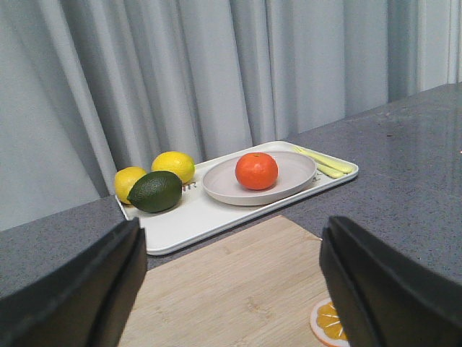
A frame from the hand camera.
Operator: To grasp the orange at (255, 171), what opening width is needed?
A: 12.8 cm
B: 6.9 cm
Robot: B: 6.9 cm
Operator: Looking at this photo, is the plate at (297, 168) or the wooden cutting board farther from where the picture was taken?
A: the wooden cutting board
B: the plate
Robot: B: the plate
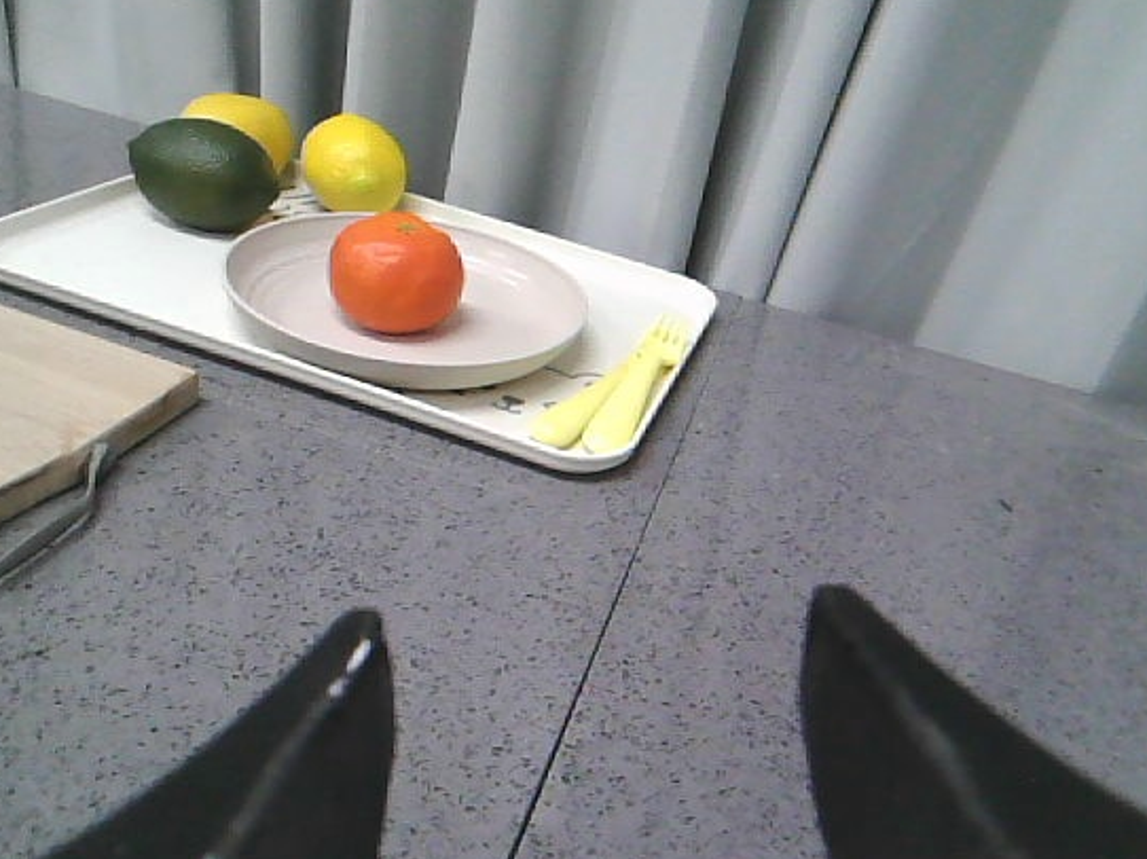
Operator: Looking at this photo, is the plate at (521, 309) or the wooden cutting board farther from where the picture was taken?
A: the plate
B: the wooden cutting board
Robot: A: the plate
